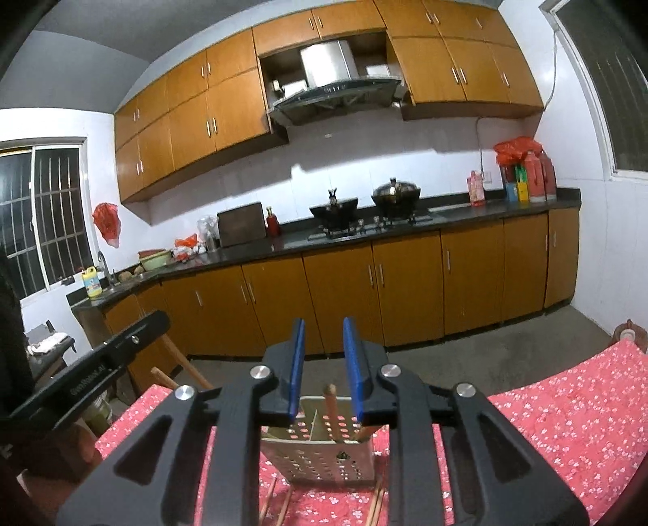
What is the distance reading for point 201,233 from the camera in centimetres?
194.3

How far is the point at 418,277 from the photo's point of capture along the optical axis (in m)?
1.303

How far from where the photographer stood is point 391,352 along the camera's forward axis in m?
1.474

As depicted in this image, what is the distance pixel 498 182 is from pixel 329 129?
4.617 ft

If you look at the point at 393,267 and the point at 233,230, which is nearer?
the point at 393,267

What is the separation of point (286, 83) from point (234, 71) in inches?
18.35

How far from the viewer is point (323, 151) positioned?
1.736 meters

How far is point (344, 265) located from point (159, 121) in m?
1.868

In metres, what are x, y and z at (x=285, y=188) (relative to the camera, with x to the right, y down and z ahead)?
(-0.289, -0.582, 1.853)

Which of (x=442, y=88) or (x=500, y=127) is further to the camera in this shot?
(x=500, y=127)

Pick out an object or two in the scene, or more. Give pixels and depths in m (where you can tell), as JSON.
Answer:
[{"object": "red flowered cloth", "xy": [567, 404]}, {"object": "holder", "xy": [319, 457], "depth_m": 0.210}]

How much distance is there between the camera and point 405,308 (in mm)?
1368

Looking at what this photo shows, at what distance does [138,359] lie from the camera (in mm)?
1239

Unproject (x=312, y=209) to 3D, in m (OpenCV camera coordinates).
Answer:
(-0.064, -0.339, 1.533)

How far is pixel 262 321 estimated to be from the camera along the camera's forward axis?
1.526 m

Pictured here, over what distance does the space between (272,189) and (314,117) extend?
2.151 feet

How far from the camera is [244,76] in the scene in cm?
129.2
